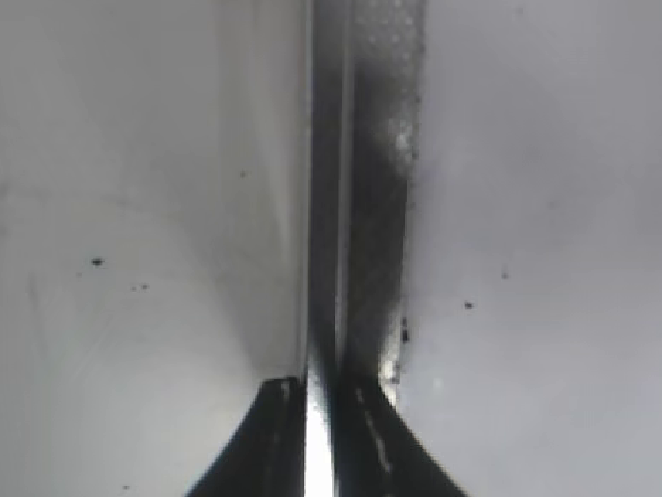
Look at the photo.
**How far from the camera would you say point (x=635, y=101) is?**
10.8 cm

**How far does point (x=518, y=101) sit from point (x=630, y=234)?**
2.9 cm

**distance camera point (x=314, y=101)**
10.4 cm

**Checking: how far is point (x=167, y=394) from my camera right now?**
12.1 cm

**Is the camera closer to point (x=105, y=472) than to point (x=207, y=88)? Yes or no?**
no

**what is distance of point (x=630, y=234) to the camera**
11.5 cm

